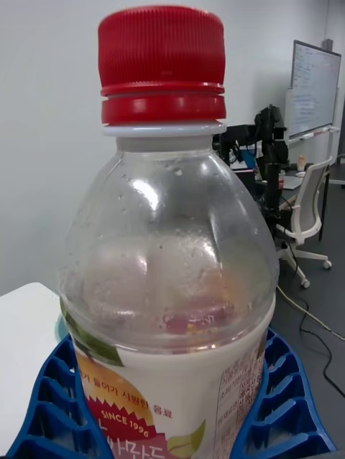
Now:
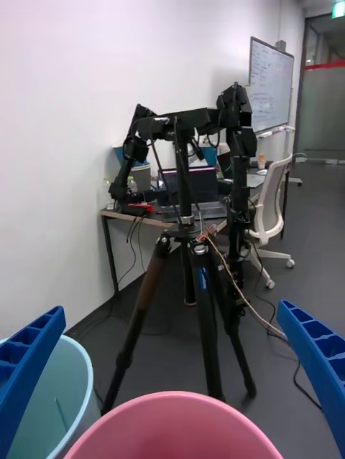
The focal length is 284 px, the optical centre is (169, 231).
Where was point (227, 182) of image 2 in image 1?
[264, 183]
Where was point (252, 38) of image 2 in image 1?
[295, 41]
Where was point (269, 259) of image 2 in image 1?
[305, 259]
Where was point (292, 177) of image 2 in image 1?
[335, 179]
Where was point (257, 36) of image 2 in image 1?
[301, 37]
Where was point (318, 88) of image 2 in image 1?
out of view
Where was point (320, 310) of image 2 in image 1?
out of view
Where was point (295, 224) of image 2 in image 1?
[334, 226]
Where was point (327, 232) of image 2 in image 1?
out of view
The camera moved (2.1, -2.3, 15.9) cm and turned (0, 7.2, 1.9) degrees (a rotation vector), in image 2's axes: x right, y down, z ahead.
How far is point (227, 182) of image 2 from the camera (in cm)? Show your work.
Same point in image 1: (264, 183)
Lens distortion: small
Without the rotation = (264, 183) rotated by (0, -7.2, -1.9) degrees = (224, 182)
Disparity in x = 224 - 227 = -3 px, too small to triangulate
Depth by eye: about 186.0 cm
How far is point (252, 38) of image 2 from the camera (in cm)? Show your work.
Same point in image 1: (295, 41)
Lens distortion: too large to triangulate
Depth by eye: about 265.1 cm
